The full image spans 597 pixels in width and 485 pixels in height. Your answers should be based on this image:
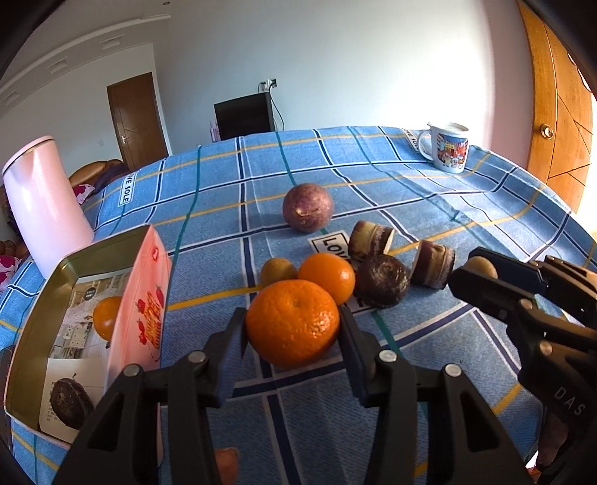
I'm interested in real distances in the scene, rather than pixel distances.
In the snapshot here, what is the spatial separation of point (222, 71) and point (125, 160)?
2.659 metres

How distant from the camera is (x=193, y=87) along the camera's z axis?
2075 mm

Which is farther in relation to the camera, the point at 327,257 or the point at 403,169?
the point at 403,169

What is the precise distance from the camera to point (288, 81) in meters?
1.278

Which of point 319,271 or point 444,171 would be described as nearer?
point 319,271

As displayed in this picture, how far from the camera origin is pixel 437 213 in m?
0.230

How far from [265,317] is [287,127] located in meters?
1.748

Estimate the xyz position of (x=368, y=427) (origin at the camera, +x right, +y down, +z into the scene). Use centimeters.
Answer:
(3.8, 8.7, 8.6)

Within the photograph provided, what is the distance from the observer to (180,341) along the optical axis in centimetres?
13.8

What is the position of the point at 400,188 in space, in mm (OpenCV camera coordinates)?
(156, -95, 291)

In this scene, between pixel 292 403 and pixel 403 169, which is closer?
pixel 292 403

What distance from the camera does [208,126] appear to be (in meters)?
2.284

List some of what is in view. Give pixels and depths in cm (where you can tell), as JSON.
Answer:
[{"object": "large orange", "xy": [293, 321], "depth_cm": 9.5}, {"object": "dark round fruit", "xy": [380, 285], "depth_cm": 14.0}, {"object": "blue checked tablecloth", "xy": [372, 180], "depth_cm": 32.1}, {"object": "pink kettle", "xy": [44, 205]}, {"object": "open pink tin", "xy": [145, 284], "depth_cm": 14.1}, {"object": "purple fruit", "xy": [306, 212], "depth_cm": 19.9}]

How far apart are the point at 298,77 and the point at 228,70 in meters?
0.902

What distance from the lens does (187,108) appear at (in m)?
2.441

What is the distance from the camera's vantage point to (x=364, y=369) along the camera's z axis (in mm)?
71

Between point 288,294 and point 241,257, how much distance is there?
0.352ft

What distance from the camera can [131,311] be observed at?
111mm
